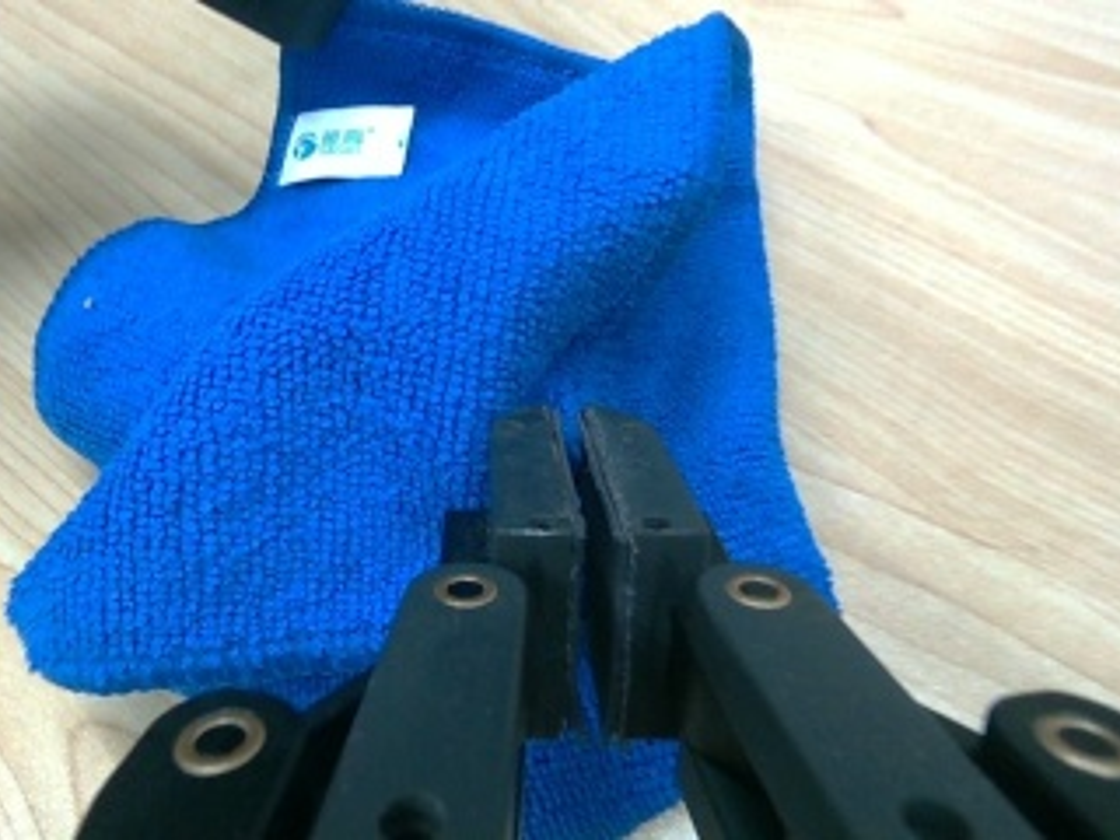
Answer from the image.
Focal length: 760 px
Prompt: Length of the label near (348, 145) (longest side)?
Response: 33 millimetres.

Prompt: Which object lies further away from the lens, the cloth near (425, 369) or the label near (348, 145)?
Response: The label.

